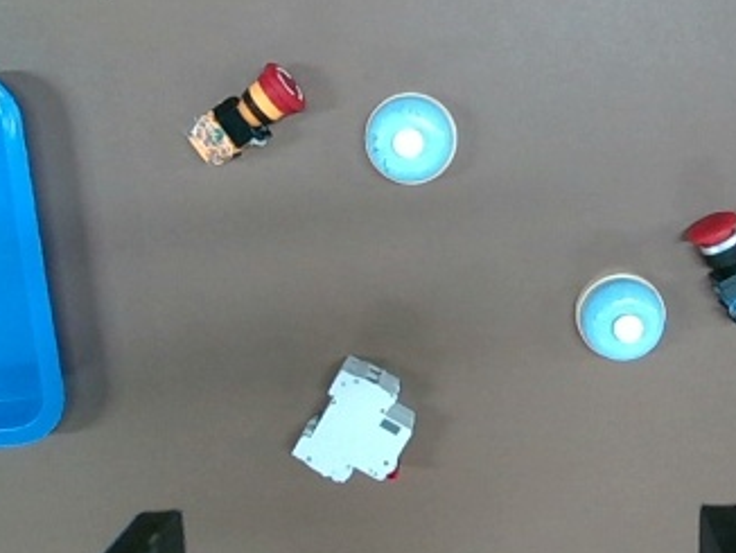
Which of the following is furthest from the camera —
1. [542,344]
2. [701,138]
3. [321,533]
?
[321,533]

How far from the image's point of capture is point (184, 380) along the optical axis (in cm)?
67.9

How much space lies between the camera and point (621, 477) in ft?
2.15

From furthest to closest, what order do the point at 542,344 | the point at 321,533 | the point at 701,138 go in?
the point at 321,533
the point at 542,344
the point at 701,138

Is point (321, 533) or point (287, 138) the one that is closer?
point (287, 138)

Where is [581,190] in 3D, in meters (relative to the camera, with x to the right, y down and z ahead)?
(0.153, -0.061, 0.612)

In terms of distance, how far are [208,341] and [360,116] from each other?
20.0 centimetres

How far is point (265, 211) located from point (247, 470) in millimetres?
199

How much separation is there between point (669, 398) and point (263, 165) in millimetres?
344

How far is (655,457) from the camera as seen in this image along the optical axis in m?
0.65

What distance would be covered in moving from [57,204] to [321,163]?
19.2 cm

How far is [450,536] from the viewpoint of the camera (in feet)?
2.24

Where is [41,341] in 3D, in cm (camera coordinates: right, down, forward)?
(-22.3, 4.4, 65.0)

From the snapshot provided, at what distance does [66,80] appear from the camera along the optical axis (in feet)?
2.10

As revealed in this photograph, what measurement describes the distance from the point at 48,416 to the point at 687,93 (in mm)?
506

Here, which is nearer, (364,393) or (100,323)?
(364,393)

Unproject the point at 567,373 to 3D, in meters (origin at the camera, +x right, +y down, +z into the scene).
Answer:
(0.149, 0.072, 0.643)

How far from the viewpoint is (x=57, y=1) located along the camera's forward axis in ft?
2.06

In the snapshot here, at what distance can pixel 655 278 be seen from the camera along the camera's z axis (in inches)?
24.36

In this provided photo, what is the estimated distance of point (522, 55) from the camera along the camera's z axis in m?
0.60

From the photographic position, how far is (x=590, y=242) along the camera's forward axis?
61.9cm

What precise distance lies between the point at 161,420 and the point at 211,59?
27.0cm
